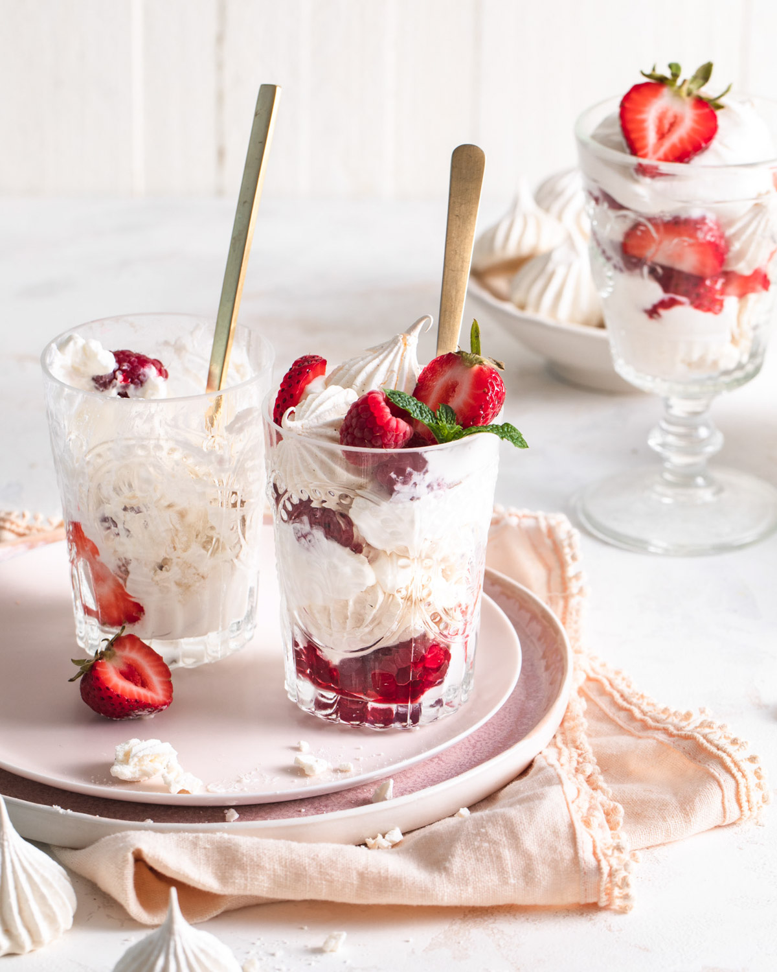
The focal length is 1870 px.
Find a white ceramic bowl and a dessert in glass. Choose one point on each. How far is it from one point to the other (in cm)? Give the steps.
White ceramic bowl: pixel (555, 342), depth: about 96.2 cm
Dessert in glass: pixel (382, 528), depth: about 62.3 cm
Difference across the image: about 12.4 cm
Depth difference = 96.2 - 62.3 = 33.9 cm
Straight-line distance = sqrt(difference across the image^2 + depth difference^2) = sqrt(12.4^2 + 33.9^2) = 36.1 cm
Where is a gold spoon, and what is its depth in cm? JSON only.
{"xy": [244, 233], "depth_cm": 66.9}
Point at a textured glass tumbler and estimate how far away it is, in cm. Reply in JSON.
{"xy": [164, 492], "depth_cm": 67.5}
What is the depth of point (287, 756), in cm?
64.7
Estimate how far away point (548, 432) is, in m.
0.962
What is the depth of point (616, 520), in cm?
86.8
